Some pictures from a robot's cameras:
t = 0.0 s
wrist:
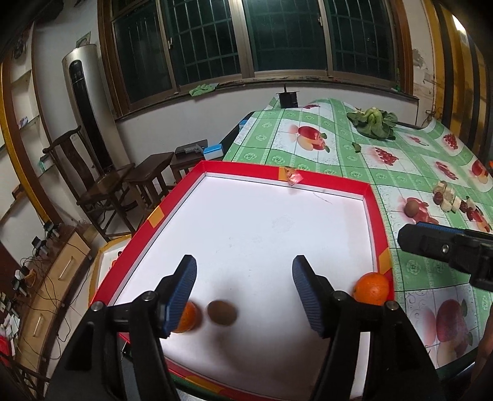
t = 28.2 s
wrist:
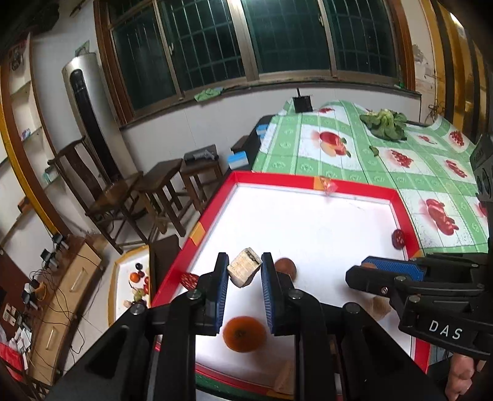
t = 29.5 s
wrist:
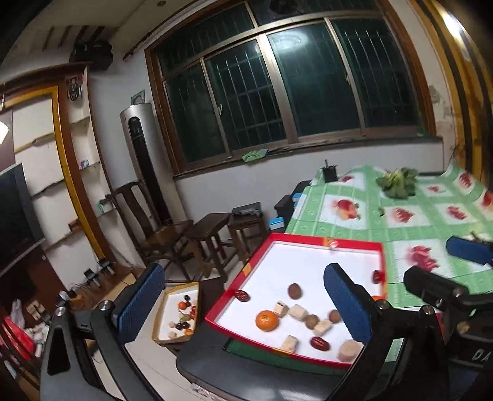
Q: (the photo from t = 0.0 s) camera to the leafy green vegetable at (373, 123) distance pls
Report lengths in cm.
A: 40.9 cm
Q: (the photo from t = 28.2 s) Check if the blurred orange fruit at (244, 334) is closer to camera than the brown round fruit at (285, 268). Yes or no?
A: yes
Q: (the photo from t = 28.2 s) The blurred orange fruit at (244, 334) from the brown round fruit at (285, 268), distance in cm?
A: 6.9 cm
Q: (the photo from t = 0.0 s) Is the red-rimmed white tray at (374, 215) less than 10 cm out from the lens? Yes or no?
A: no
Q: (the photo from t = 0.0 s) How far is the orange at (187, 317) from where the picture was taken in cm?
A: 12.3 cm
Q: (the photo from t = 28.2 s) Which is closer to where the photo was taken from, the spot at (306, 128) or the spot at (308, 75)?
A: the spot at (306, 128)
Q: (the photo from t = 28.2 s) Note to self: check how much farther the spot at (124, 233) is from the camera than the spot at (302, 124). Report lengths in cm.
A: 105.1 cm
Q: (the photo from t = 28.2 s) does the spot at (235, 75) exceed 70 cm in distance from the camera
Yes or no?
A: yes
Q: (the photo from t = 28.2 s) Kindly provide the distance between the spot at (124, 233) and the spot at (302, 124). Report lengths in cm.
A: 165.7 cm
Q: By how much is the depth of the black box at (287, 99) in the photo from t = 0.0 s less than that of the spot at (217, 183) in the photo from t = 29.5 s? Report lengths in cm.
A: 135.1 cm
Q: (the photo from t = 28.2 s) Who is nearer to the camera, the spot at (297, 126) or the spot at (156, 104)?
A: the spot at (297, 126)
